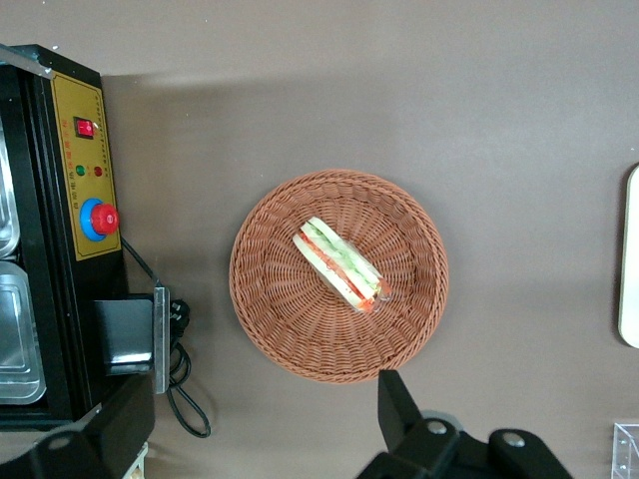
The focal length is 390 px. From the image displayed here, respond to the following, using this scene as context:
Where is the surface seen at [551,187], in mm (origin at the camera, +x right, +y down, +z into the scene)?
(315, -79, 529)

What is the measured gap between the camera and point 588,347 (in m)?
0.557

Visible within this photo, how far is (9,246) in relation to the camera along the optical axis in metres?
0.462

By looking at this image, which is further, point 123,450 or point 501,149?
point 501,149

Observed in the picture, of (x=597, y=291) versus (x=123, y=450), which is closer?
(x=123, y=450)

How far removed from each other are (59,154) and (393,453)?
1.707 feet

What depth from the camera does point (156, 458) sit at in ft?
2.105

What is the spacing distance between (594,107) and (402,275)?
13.29 inches

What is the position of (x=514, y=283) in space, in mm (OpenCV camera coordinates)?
(275, 56, 552)

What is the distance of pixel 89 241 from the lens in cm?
50.6

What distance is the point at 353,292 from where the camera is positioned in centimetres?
44.9

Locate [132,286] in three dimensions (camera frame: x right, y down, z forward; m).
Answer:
(-0.295, 0.066, 0.599)

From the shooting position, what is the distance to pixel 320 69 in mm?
532

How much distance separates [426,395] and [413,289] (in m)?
0.172

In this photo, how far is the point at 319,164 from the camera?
1.804ft

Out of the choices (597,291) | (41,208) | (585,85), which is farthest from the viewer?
(597,291)

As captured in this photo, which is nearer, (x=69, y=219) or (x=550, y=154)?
(x=69, y=219)

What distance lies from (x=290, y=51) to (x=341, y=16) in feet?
0.273

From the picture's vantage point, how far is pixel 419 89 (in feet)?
1.722

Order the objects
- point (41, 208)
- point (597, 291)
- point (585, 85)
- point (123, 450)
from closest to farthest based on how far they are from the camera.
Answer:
point (123, 450) → point (41, 208) → point (585, 85) → point (597, 291)

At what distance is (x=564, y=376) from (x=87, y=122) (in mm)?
763

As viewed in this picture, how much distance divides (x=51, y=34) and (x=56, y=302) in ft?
1.277

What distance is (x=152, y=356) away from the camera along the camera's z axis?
540 mm
